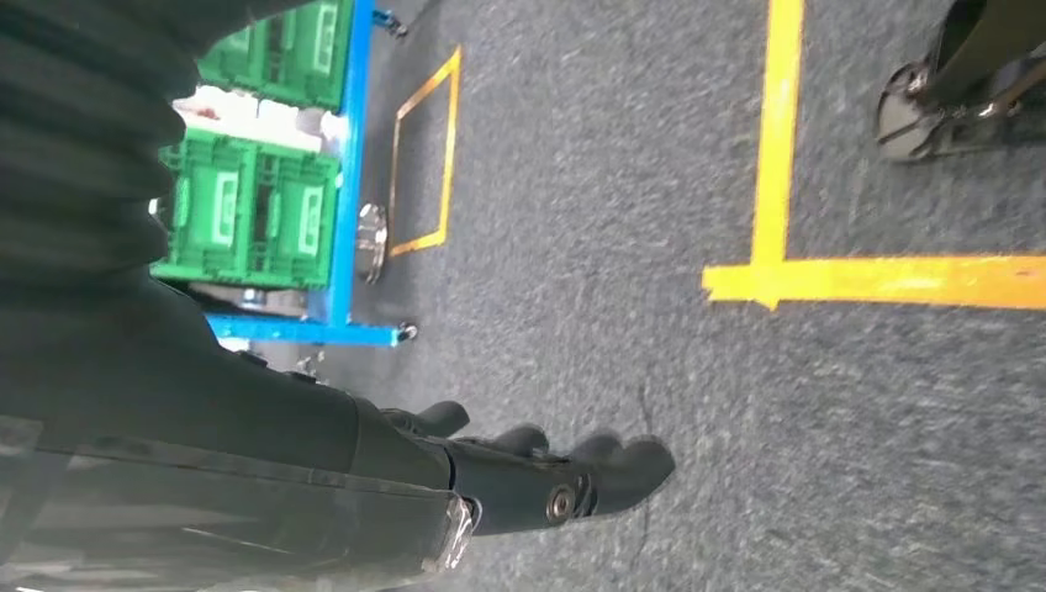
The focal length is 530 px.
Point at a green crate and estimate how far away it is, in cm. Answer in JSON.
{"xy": [205, 215], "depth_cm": 98.1}
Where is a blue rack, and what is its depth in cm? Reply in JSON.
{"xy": [332, 317], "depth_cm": 110.2}
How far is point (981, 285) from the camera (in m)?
0.319
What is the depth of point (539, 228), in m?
0.736
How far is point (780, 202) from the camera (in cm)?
43.4
